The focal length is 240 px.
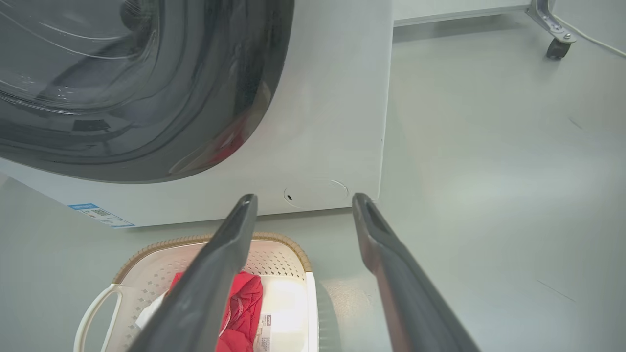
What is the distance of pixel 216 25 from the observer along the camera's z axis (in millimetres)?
191

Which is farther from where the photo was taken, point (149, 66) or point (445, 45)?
point (445, 45)

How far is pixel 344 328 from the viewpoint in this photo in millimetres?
373

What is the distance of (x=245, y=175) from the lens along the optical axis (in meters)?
0.372

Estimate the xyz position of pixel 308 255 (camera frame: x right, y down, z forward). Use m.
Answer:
(-0.007, 0.117, 0.456)

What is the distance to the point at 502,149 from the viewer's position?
512 mm

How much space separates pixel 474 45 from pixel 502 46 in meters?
0.079

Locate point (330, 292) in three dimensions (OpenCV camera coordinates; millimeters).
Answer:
(31, 168, 410)

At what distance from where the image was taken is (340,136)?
1.030ft

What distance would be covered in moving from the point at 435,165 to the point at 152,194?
55.6 cm

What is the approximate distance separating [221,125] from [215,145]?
0.106 ft

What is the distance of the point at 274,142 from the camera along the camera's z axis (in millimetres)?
317

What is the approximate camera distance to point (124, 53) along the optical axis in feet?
0.782

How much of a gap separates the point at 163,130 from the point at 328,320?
0.353 meters

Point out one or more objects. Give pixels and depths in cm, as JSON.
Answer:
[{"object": "basket", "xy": [279, 258], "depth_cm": 36.4}, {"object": "caster wheel", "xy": [557, 48], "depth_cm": 62.3}]

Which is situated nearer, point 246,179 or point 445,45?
point 246,179

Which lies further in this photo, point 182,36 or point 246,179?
point 246,179

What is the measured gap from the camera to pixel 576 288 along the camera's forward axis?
0.339m
